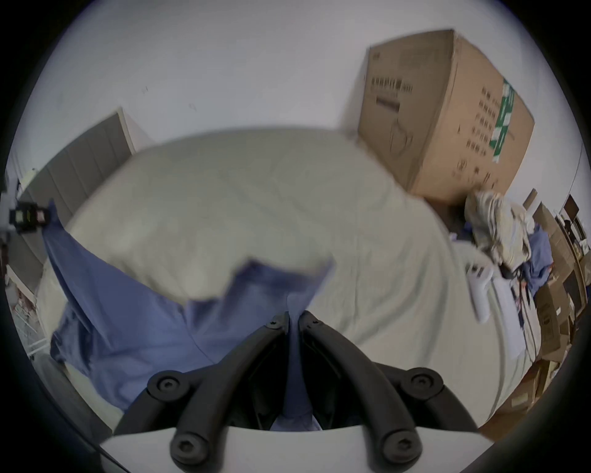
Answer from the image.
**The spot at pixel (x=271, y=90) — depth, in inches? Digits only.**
27.4

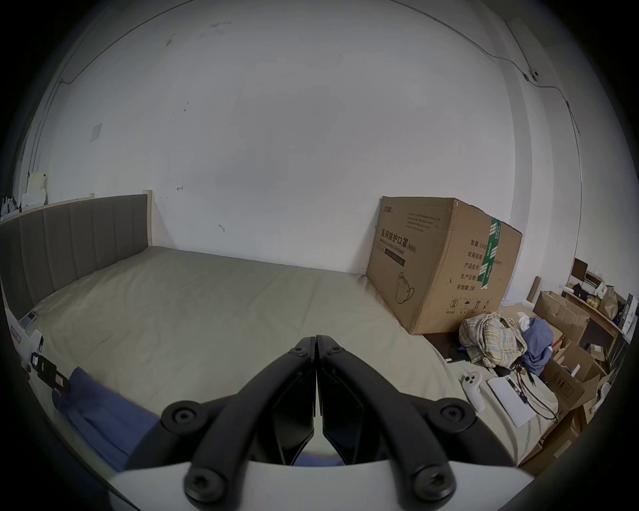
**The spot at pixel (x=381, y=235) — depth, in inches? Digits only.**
41.6

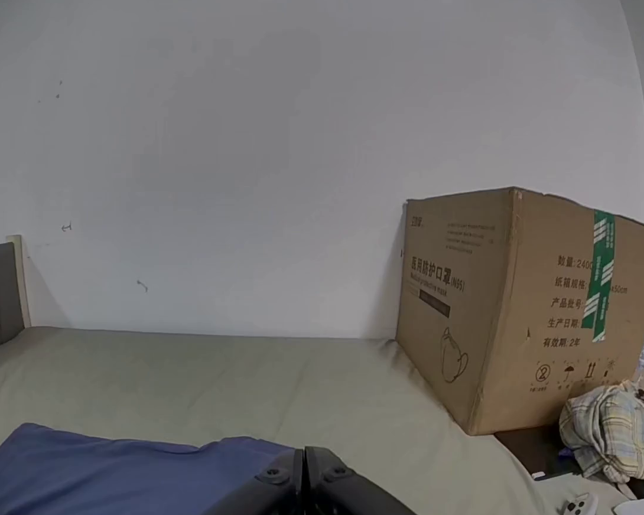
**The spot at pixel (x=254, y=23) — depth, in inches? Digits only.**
41.8

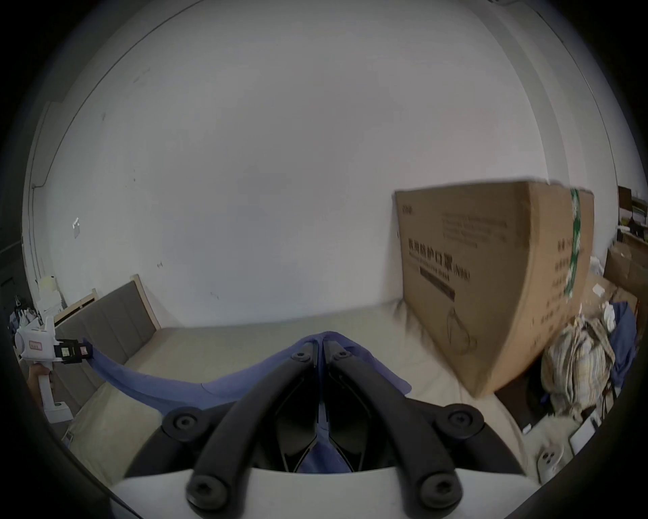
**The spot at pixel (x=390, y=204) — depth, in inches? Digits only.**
31.1

